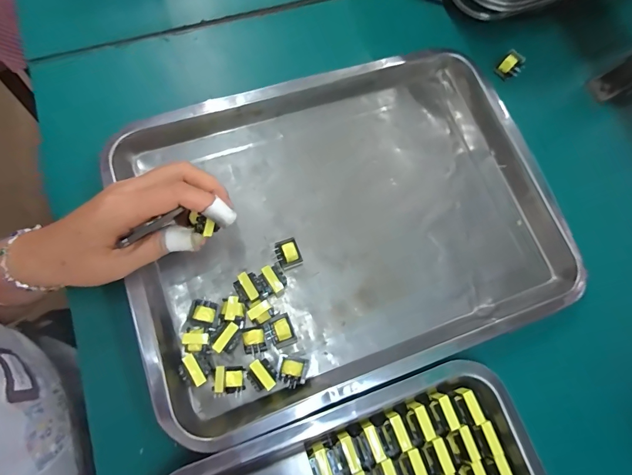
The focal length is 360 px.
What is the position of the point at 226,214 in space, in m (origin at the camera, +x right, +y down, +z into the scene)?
(-0.062, -0.016, 0.249)

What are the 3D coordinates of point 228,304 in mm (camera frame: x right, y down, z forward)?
(-70, 54, 286)

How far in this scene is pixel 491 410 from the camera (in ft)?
0.985

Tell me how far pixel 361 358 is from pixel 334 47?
1.147 feet

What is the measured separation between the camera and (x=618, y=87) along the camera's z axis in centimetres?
39.0

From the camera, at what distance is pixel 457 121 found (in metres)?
0.383

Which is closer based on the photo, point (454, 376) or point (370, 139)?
point (454, 376)

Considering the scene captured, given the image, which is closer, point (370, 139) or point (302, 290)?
point (302, 290)

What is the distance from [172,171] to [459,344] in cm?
25.6

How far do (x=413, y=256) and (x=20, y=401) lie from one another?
1.091 feet

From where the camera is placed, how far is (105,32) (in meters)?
0.382

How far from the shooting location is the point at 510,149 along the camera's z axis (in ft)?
1.192

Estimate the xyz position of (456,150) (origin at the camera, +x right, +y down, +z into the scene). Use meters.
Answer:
(0.146, -0.090, 0.373)

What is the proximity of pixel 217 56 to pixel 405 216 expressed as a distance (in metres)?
0.270

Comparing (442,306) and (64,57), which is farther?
(64,57)

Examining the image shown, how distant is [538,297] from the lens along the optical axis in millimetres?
318

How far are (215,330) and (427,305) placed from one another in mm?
184

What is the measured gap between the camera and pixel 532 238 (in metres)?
0.343

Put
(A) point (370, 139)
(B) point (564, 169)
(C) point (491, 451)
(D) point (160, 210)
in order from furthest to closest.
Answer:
(B) point (564, 169) > (A) point (370, 139) > (C) point (491, 451) > (D) point (160, 210)

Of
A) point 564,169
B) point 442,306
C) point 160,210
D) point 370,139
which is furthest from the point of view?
point 564,169

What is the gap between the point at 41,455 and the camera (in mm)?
265

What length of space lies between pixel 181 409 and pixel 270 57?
36.9cm

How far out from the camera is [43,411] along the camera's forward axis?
0.906 ft
